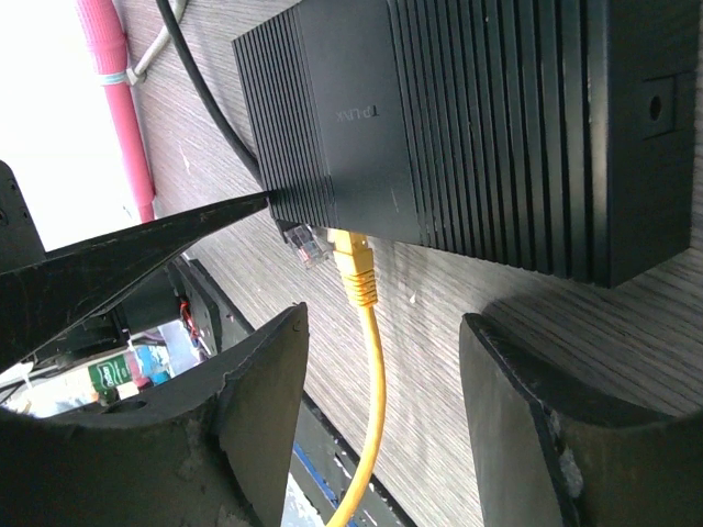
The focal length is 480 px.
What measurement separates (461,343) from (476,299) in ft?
0.055

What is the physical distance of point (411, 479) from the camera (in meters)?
0.220

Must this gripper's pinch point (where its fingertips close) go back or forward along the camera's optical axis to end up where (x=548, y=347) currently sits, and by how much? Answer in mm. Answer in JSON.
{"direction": "back", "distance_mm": 24}

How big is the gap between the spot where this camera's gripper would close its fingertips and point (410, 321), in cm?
3.4

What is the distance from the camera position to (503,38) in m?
0.079

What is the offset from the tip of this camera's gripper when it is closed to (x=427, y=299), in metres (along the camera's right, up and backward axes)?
(0.018, 0.005, -0.016)

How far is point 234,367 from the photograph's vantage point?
97 mm

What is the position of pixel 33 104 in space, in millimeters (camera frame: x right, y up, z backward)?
(-393, 197, -617)

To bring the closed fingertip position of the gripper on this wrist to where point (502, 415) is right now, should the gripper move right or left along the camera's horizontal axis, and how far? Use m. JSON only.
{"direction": "right", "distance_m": 0.020}

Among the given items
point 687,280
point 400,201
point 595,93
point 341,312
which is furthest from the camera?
point 341,312

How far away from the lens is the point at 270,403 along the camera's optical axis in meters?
0.107

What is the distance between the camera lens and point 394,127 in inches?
4.33

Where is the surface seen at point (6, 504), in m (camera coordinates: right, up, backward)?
(-0.028, -0.019, -0.040)

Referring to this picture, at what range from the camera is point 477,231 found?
0.097 metres

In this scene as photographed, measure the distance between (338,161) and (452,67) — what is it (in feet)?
0.166

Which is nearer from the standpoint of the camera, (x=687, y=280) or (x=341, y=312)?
(x=687, y=280)

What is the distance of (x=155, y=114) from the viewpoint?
1.365ft

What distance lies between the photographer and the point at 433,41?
91 mm

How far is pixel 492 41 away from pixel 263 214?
0.682 feet

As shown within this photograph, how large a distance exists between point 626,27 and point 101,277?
132mm

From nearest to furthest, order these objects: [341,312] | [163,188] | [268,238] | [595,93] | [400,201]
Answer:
1. [595,93]
2. [400,201]
3. [341,312]
4. [268,238]
5. [163,188]

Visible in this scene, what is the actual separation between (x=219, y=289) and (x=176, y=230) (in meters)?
0.285

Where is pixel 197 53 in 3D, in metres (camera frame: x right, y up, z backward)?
(-0.090, 0.123, -0.284)

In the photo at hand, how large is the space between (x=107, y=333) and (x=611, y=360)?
0.442m

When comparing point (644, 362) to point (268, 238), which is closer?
point (644, 362)

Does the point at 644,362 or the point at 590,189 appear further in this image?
the point at 644,362

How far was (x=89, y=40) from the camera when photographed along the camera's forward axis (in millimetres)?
391
